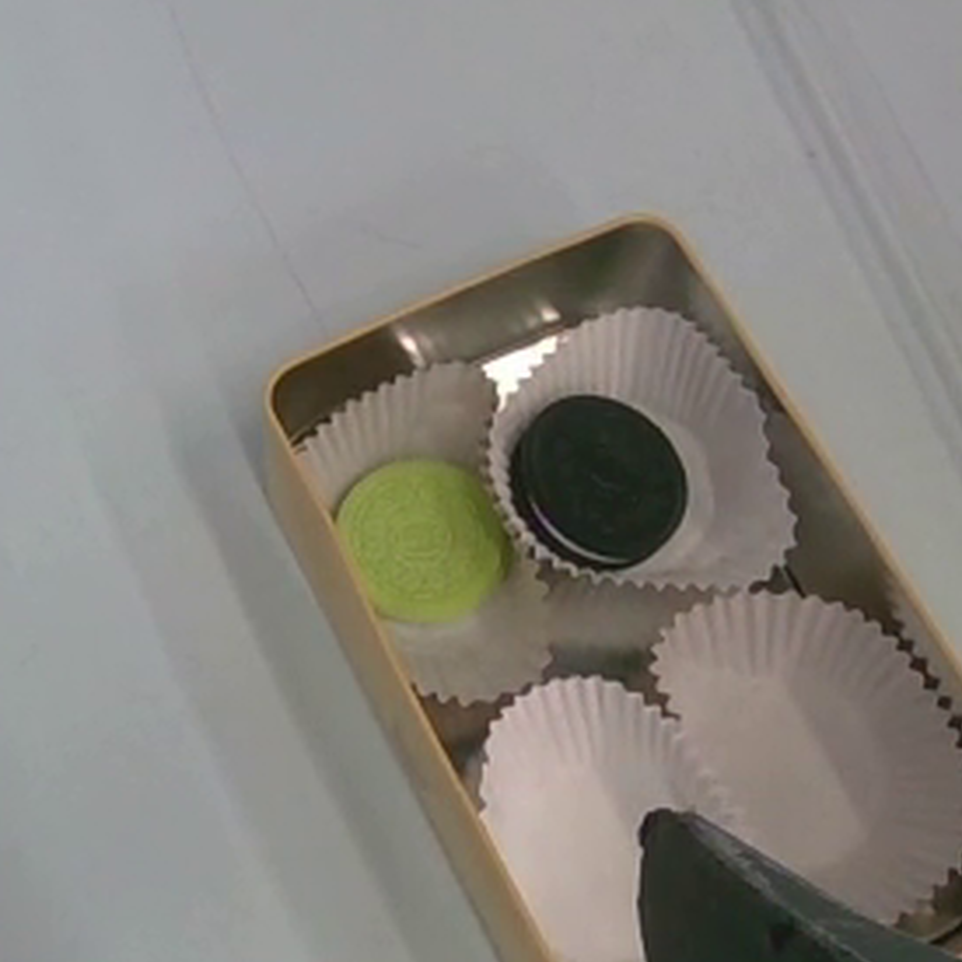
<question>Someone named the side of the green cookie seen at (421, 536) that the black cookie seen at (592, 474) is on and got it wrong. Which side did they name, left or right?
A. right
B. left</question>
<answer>B</answer>
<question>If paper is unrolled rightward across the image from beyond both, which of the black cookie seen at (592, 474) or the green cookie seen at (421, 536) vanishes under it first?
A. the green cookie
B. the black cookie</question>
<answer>A</answer>
